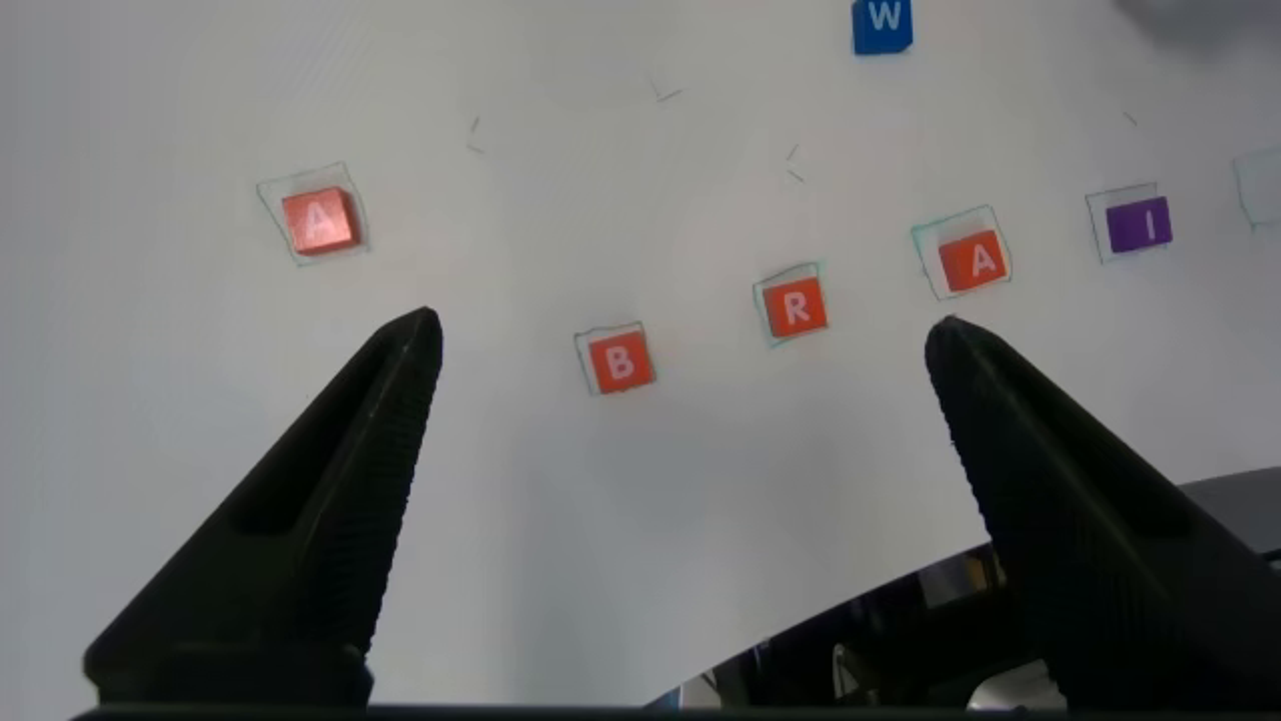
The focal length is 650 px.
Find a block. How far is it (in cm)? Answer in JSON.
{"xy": [873, 37], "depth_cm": 37.4}
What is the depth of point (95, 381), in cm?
34.0
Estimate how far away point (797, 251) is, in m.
0.387
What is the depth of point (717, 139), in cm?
37.7
